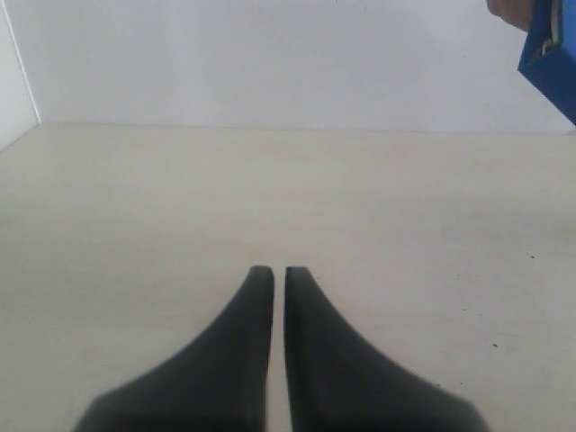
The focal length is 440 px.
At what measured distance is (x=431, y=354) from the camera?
1.135 ft

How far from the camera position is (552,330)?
36.2 centimetres

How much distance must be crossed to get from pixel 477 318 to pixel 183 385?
1.210 ft

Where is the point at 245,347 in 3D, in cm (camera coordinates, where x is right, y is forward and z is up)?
(-0.7, 7.4, -2.5)

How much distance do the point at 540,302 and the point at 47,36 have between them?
73.5 cm

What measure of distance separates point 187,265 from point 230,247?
48mm

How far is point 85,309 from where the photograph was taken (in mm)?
398

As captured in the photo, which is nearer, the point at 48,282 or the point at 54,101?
the point at 48,282

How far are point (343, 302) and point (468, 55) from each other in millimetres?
436

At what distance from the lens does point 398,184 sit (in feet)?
1.874

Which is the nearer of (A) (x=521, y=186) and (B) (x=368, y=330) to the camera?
(B) (x=368, y=330)

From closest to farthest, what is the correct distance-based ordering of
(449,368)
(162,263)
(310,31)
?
(449,368)
(162,263)
(310,31)

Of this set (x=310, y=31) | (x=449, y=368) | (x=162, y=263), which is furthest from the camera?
(x=310, y=31)

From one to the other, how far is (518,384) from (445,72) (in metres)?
0.464

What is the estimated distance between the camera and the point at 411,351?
348 millimetres

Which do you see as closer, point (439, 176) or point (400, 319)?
point (400, 319)

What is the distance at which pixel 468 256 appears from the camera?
445mm

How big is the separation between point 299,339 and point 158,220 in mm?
459

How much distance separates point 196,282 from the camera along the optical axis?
1.386 feet

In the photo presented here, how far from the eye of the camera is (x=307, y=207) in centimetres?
52.9

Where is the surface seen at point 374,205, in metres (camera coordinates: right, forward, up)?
(0.106, 0.529, -0.011)

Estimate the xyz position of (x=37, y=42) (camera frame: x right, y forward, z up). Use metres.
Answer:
(-0.383, 0.689, 0.236)

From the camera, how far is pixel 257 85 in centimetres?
69.2
